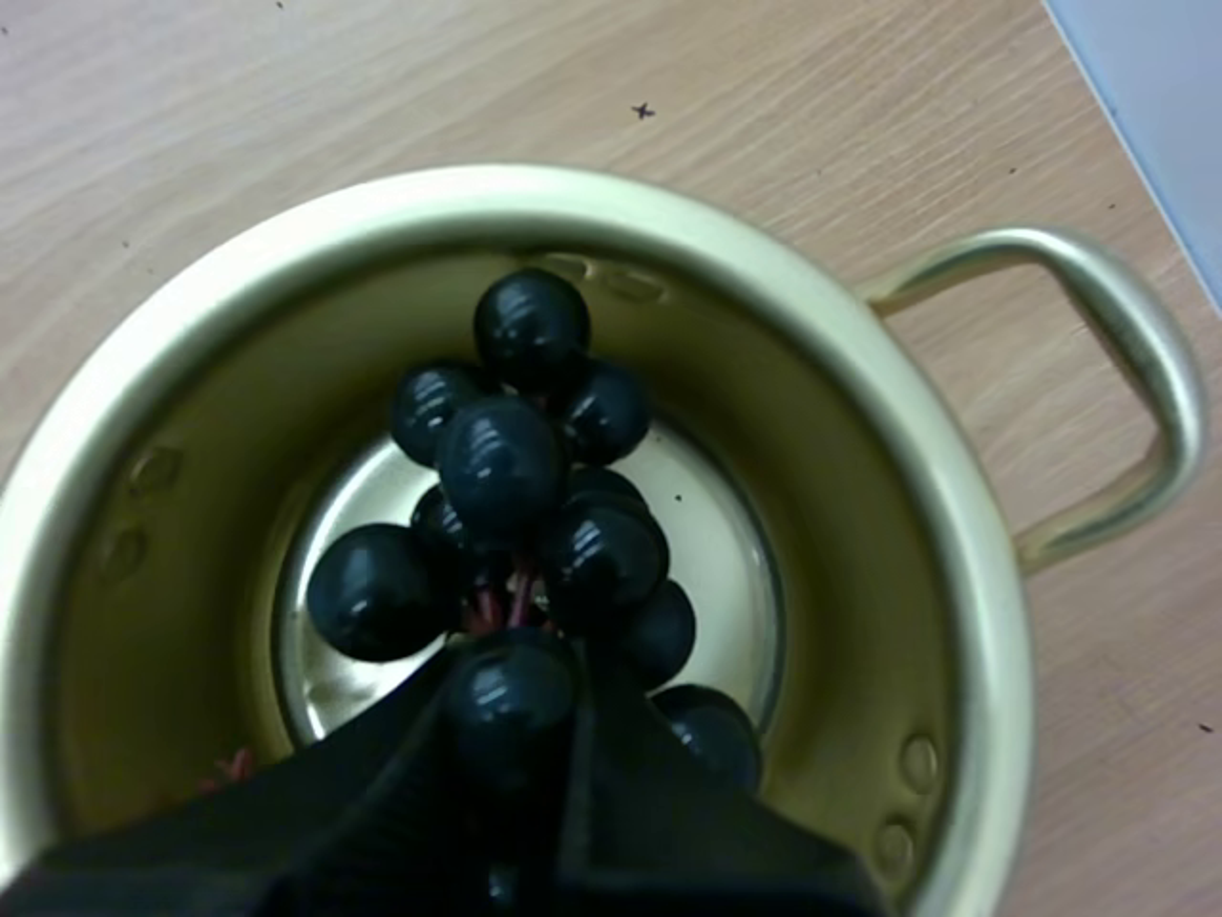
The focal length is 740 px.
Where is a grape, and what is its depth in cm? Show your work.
Pixel: (524, 516)
Opposite edges: (501, 400), (501, 539)
Size in the image = 539 - 400 = 139 px
Actual size ≈ 2.0 cm
Depth = focal length * actual size / size in the image = 740 * 2.0 / 139 = 10.6 cm
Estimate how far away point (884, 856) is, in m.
0.12
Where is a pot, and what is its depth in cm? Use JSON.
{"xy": [115, 629], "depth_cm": 12.7}
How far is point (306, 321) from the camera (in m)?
0.12
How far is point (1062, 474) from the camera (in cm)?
18.8
